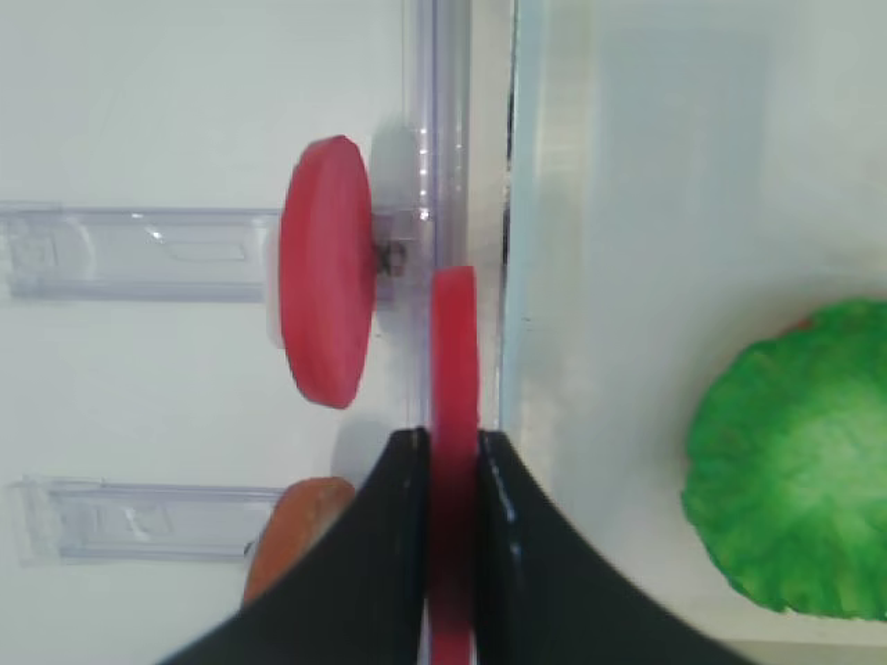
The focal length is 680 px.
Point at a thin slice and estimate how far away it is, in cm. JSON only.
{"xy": [327, 256], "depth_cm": 17.7}
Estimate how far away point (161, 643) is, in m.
0.303
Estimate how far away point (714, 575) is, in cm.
27.0
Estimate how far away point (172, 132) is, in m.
0.240
